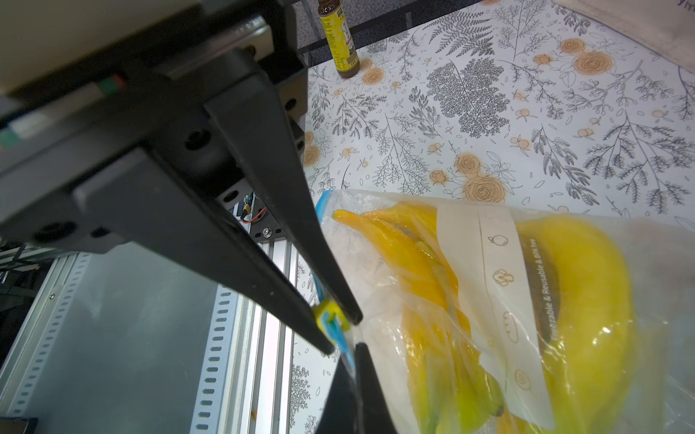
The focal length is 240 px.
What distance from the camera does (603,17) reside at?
0.331 meters

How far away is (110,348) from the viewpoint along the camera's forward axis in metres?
0.374

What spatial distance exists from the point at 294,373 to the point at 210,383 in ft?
0.386

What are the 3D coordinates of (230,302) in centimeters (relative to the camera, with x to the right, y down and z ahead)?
(-16.9, 10.9, 34.2)

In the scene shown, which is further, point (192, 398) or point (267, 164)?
point (192, 398)

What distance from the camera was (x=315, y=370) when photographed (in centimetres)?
27.3

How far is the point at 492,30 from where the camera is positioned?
397mm

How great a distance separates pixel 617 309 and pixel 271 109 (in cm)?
21.3

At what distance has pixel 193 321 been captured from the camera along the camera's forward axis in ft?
1.141

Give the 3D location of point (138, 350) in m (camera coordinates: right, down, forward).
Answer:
(-0.311, 0.180, 0.356)

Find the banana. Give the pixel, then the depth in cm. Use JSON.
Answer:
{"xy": [586, 293], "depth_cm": 15.5}

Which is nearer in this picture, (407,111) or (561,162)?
(561,162)

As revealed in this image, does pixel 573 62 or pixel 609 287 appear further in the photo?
pixel 573 62

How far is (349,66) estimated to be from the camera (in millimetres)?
441

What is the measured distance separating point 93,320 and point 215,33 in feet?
1.850

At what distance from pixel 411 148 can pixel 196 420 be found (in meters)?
0.425

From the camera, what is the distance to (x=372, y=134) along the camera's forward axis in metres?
0.386

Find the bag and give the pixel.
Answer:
(375, 240)

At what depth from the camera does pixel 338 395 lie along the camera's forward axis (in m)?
0.068
